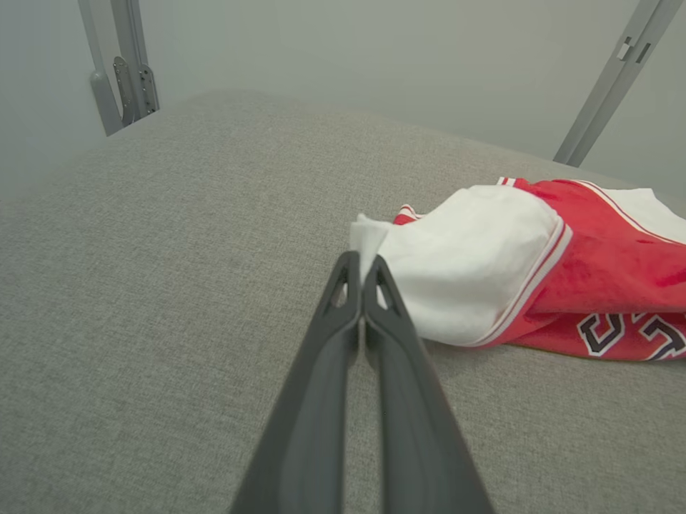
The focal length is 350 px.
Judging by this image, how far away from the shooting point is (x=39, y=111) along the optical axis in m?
0.60

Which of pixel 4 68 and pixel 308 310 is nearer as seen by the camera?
pixel 308 310

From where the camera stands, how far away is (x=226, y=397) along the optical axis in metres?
0.17

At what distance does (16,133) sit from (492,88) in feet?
2.79

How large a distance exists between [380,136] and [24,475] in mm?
376

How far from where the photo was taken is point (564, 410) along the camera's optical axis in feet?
0.61

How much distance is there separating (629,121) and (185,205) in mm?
802

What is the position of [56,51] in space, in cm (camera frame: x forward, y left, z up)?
(59.4, 51.1, 36.7)

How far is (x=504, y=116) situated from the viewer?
2.233 ft

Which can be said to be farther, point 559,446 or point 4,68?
point 4,68

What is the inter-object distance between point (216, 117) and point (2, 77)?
0.45 metres

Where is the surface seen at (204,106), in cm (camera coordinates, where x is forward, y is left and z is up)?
(39.7, 16.0, 17.4)

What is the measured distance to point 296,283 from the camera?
0.709ft

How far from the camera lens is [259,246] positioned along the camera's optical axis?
233mm

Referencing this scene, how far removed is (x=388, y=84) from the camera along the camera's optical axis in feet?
2.27

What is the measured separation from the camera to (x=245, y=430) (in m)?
0.16

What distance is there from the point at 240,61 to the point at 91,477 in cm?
78.5

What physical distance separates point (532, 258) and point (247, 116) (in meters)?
0.33

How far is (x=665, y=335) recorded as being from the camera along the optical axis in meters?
0.20

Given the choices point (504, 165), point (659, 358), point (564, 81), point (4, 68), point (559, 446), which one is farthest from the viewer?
point (564, 81)

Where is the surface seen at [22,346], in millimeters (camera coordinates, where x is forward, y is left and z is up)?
(173, 161, -45)

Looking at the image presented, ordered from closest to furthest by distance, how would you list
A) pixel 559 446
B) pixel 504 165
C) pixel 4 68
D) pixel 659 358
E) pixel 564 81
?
pixel 559 446
pixel 659 358
pixel 504 165
pixel 4 68
pixel 564 81
